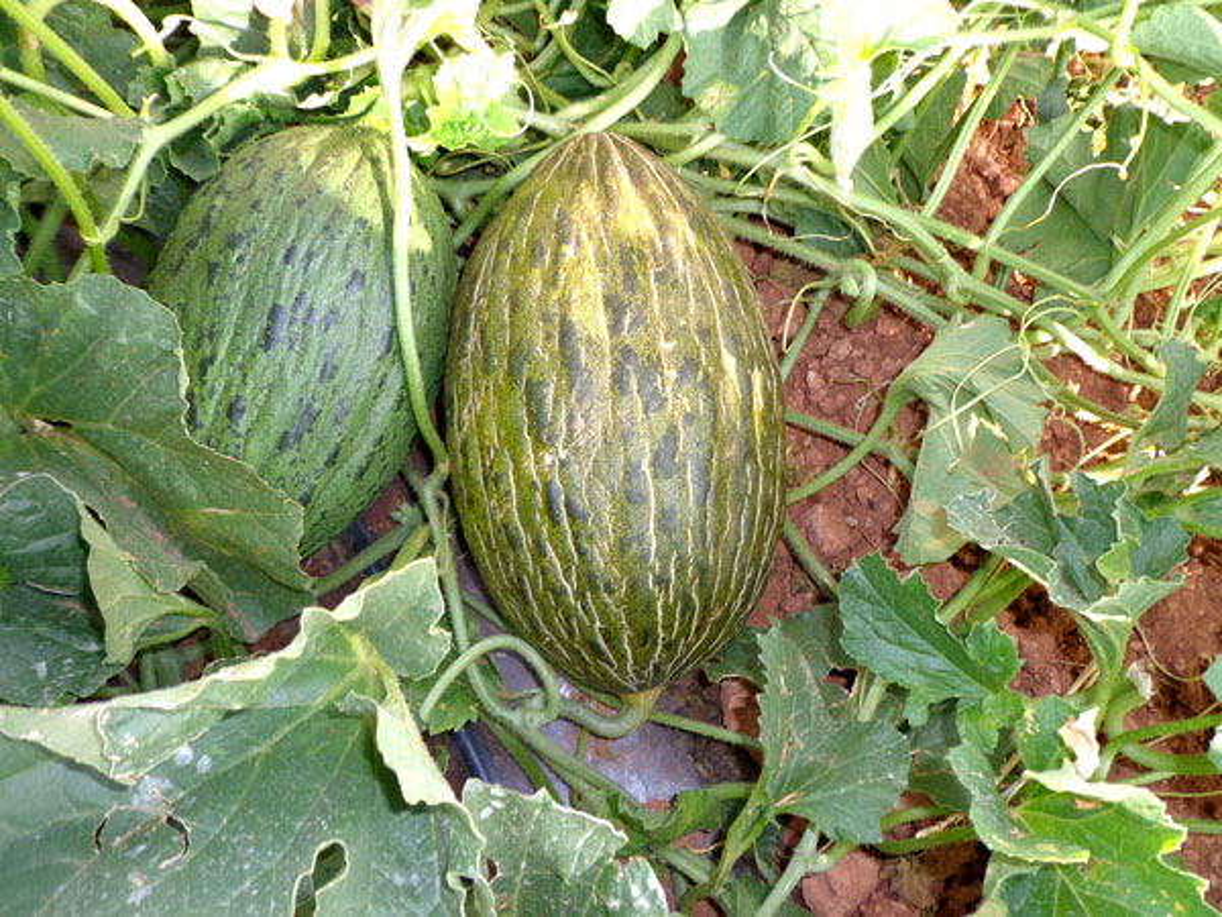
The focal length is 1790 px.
Q: Not the length, the width: how wide is the green leaf located at (966, 428)?
A: 8 cm
B: 4 cm
A: A
Q: Can I get the width of the green melon located at (616, 420)?
A: 25 cm
B: 16 cm
C: 10 cm
D: 39 cm
A: B
Q: What would the green leaf located at (966, 428) measure tip to tip?
A: 13 cm
B: 27 cm
A: A
Q: I need the length of the green melon located at (616, 420).
A: 18 cm
B: 27 cm
A: B
